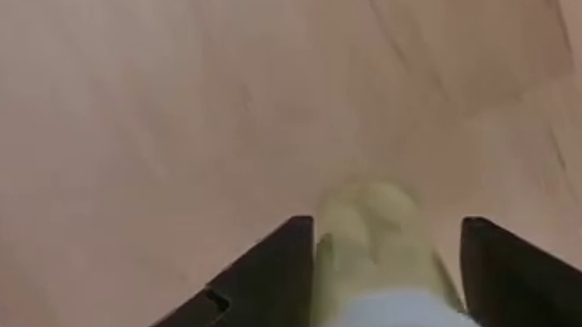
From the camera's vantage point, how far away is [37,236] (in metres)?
0.130

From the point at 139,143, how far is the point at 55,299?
4.3 centimetres

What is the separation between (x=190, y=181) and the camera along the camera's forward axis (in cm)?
12.4

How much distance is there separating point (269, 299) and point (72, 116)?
0.071m

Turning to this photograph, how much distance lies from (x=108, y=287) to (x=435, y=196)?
75 mm

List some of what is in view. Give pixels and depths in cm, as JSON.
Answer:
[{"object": "white-capped bottle", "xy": [389, 305], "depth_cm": 6.5}]

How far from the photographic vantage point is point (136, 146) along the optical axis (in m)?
0.122

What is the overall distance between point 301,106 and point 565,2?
57 mm

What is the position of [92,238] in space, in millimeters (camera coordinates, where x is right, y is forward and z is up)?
(-43, 129, -16)

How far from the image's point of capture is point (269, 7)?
0.368ft

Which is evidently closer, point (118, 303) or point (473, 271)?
point (473, 271)

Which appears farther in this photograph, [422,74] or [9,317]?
[9,317]

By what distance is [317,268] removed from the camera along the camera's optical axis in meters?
0.092

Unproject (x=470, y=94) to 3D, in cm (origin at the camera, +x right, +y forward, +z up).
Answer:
(3.7, 11.3, 1.4)

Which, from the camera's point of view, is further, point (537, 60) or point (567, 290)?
point (537, 60)

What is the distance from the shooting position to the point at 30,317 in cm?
13.6

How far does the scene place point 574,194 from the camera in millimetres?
117

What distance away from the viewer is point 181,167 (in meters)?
0.123
